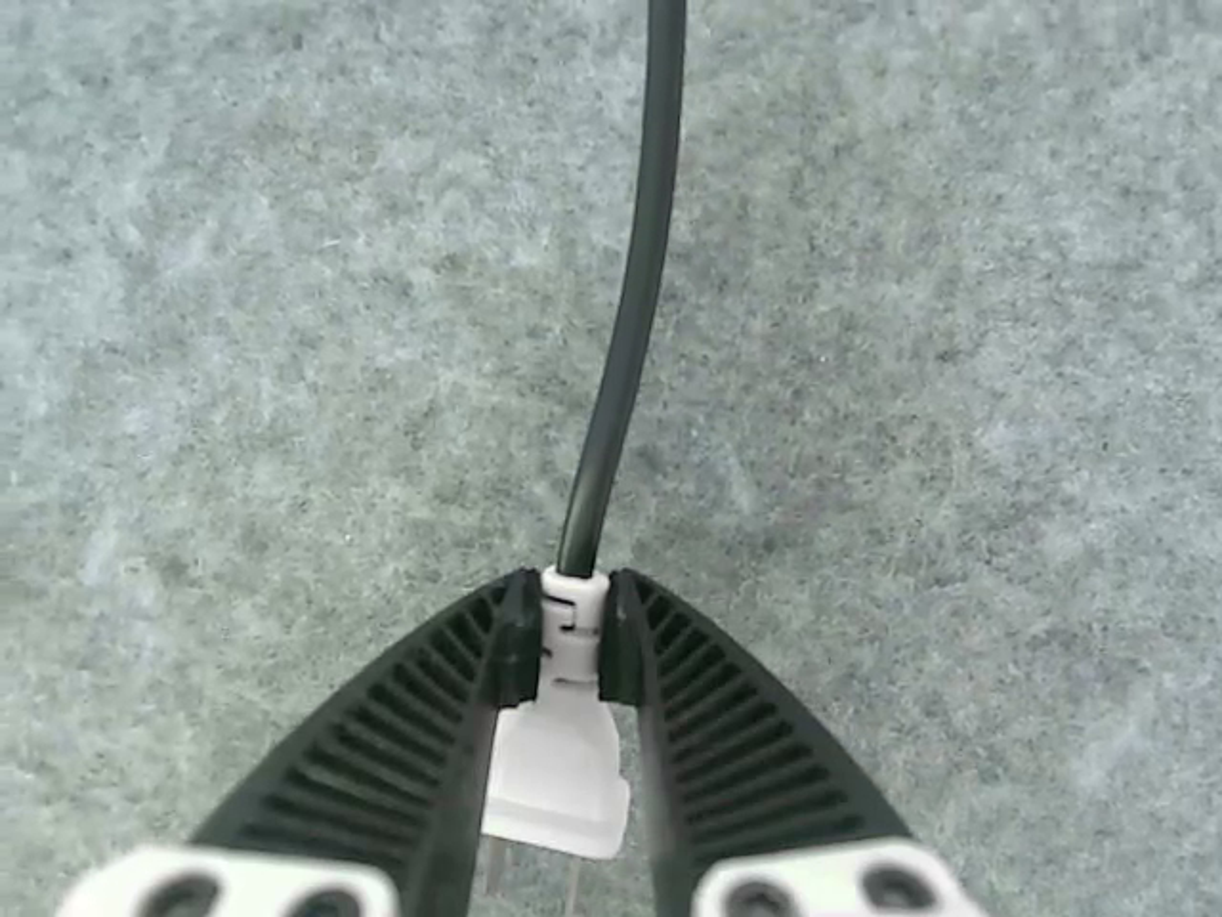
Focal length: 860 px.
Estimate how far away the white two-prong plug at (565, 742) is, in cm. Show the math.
Real size ~ 4.2 cm
Edges: (551, 848), (589, 580)
Size in pixels = sqrt((589 - 551)**2 + (848 - 580)**2) = 271 px
Depth = focal length * real size / size in pixels = 860 * 4.2 / 271 = 13.3 cm
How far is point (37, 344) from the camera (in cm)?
17.4
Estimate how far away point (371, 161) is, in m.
0.18
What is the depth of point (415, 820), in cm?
8.6
